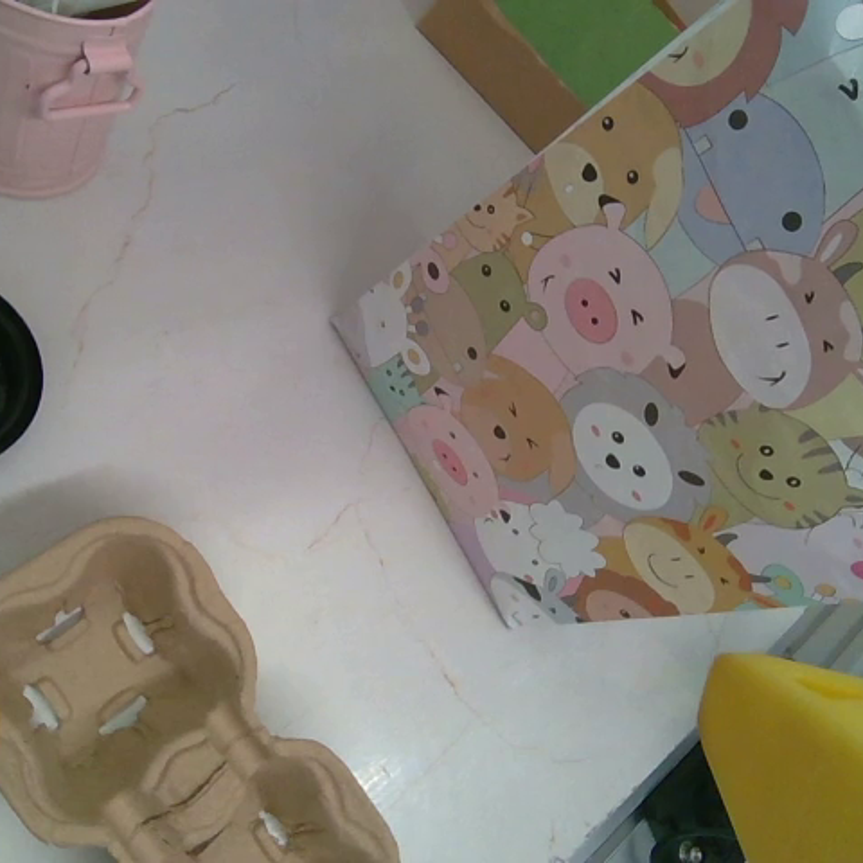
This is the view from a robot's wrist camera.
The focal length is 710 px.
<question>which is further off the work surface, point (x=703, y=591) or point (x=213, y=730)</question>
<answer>point (x=703, y=591)</answer>
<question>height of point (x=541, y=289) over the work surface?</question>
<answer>roughly 0.140 m</answer>
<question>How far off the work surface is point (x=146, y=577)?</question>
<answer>roughly 0.026 m</answer>
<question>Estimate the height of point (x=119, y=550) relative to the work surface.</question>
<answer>roughly 0.035 m</answer>
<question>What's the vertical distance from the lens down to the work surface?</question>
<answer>roughly 0.325 m</answer>
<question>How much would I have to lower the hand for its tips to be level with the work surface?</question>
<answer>roughly 0.238 m</answer>
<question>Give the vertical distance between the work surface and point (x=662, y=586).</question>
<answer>roughly 0.117 m</answer>
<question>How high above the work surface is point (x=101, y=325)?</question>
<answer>roughly 0.000 m</answer>
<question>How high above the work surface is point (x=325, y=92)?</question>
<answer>roughly 0.000 m</answer>
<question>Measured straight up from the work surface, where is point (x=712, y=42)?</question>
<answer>roughly 0.235 m</answer>
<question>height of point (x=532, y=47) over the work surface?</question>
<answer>roughly 0.053 m</answer>
